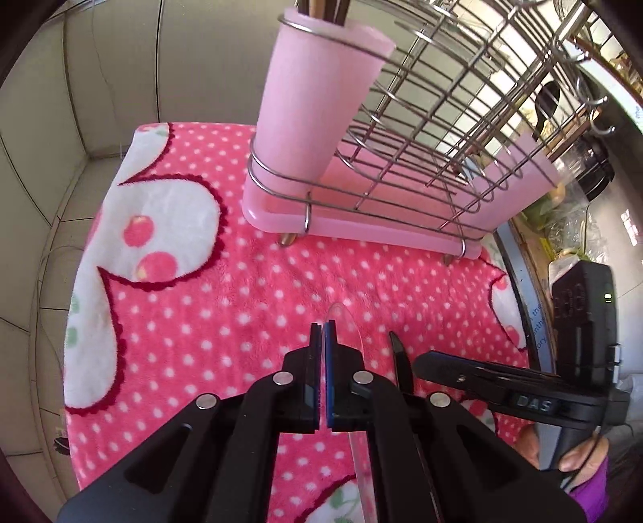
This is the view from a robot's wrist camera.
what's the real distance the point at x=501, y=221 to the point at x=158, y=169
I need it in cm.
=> 35.6
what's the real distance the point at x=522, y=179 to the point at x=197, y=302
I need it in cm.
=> 29.0
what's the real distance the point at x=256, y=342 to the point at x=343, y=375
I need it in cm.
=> 9.6
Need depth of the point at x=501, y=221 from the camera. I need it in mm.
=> 210
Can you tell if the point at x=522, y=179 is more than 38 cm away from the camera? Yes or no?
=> No.
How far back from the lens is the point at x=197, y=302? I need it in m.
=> 0.160
